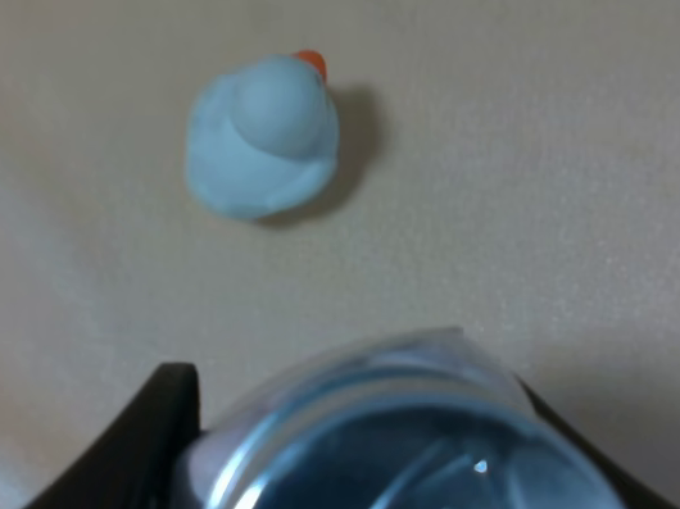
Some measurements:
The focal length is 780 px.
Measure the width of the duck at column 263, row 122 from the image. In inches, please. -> Close to 1.9 inches.
